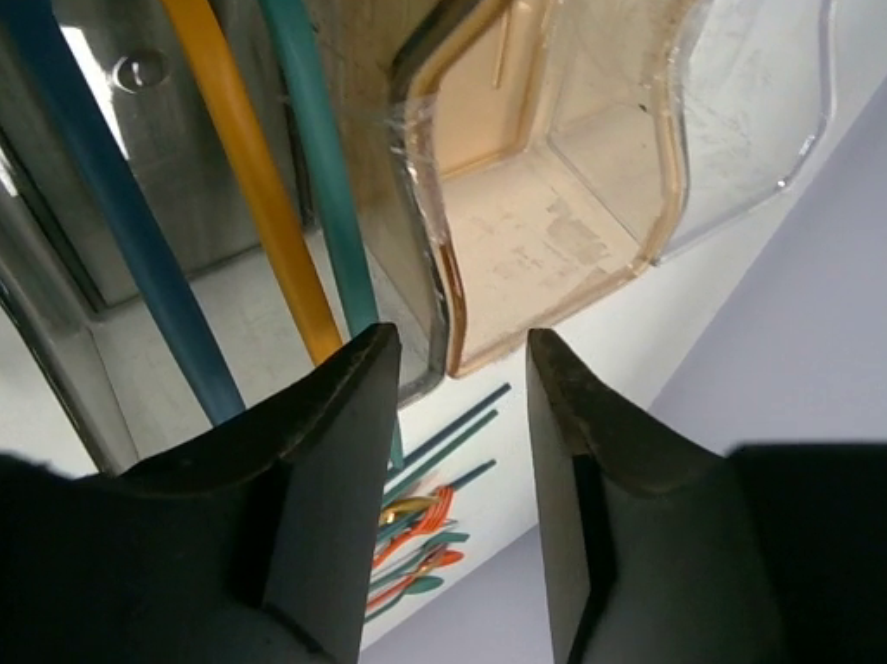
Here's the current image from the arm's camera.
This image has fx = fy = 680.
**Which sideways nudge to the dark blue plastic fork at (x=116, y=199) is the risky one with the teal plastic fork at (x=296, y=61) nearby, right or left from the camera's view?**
right

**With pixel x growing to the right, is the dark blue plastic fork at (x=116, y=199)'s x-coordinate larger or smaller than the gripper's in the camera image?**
smaller

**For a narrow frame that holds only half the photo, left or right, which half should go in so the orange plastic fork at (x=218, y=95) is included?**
left

